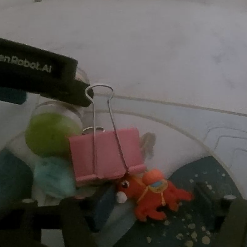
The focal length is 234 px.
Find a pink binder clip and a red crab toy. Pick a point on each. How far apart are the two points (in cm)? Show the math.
Pink binder clip: pixel (107, 154), depth ≈ 15.4 cm
Red crab toy: pixel (154, 195), depth ≈ 15.0 cm
Difference in the image plane ≈ 4.1 cm
Depth difference = 15.4 − 15.0 = 0.4 cm
Distance = √(difference in the image plane² + depth difference²) = √(4.1² + 0.4²) = 4.1 cm
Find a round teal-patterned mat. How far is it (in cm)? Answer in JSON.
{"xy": [192, 226], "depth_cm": 14.9}
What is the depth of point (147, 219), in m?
0.15
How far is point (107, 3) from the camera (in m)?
0.40
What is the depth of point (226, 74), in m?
0.26
